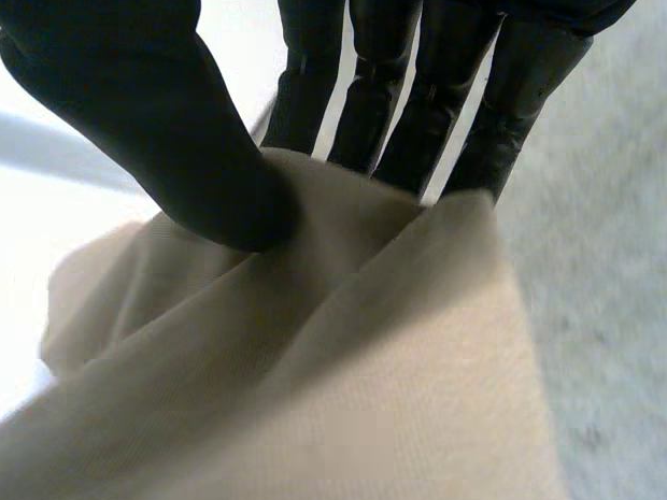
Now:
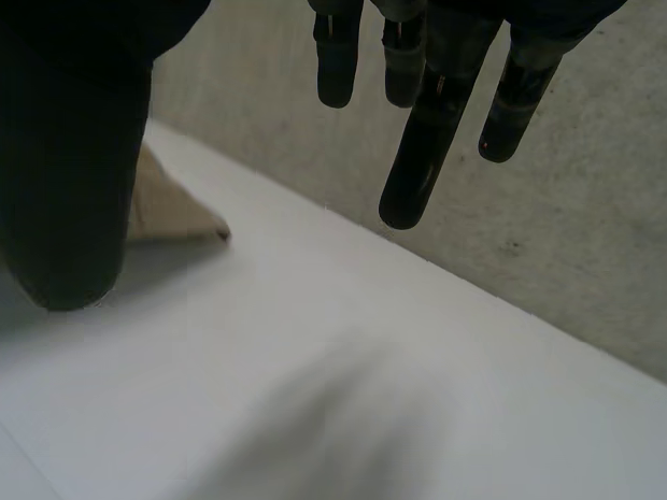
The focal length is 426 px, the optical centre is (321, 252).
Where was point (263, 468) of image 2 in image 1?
out of view
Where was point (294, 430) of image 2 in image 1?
out of view
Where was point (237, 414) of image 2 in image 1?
out of view
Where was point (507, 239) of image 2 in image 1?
[589, 427]
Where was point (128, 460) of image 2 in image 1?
out of view
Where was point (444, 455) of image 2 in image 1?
out of view
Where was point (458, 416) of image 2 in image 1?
out of view
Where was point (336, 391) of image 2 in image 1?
out of view
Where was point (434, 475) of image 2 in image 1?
out of view
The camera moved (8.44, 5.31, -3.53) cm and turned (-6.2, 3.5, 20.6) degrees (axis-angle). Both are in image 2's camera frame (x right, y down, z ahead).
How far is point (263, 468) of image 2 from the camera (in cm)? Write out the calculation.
Same point in image 1: out of view, so can't triangulate
Depth ≈ 27.3 cm
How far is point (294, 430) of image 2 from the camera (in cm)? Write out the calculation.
Same point in image 1: out of view, so can't triangulate
Depth ≈ 30.5 cm
